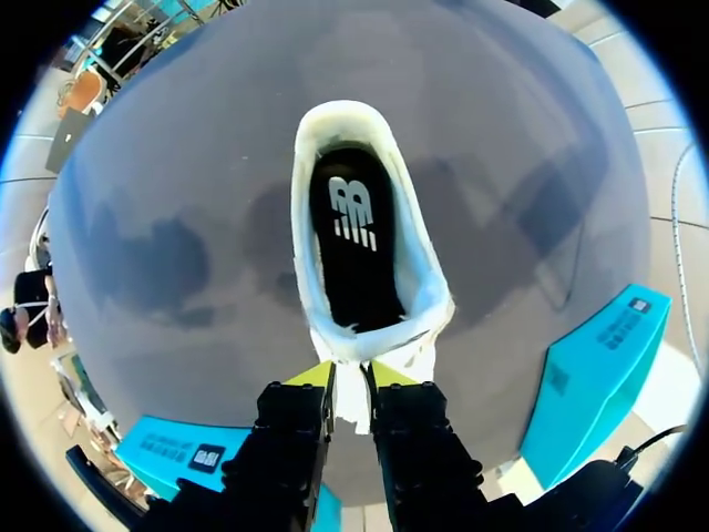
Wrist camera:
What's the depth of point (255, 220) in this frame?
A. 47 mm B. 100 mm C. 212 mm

C

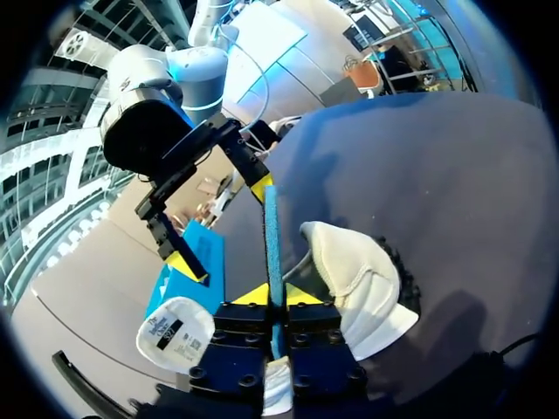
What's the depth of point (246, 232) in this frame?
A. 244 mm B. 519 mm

B

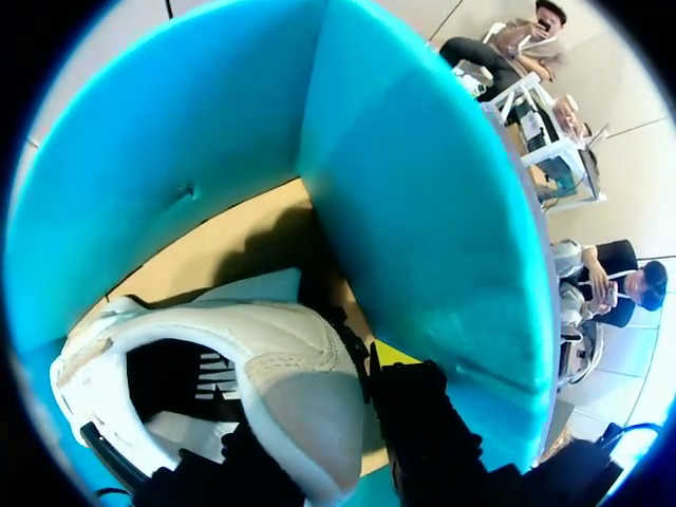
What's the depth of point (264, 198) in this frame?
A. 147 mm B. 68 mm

A

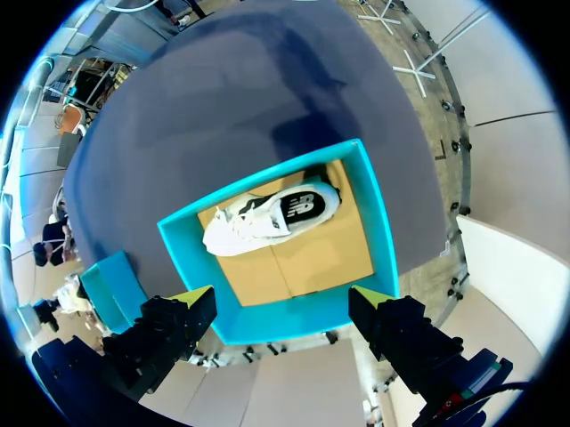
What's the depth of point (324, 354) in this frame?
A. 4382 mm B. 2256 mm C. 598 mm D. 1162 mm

D

